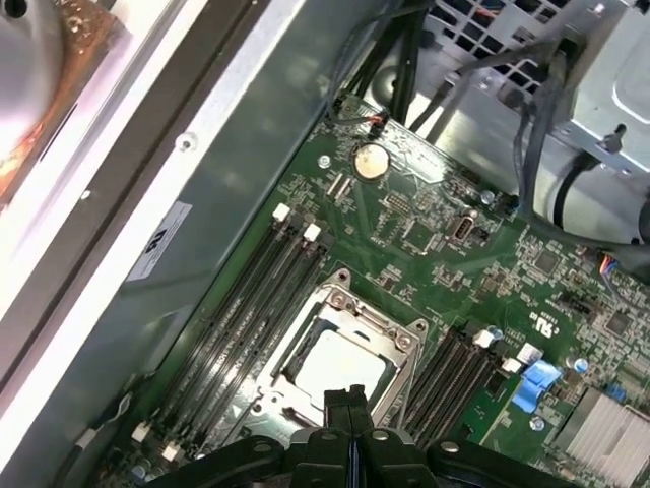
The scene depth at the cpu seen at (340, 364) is 9.2 inches.
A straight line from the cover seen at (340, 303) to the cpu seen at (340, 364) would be 1.4 inches long.
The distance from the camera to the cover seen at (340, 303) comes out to 9.3 inches.
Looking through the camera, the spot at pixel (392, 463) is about 3.8 inches away.
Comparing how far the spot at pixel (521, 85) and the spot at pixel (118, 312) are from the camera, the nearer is the spot at pixel (118, 312).
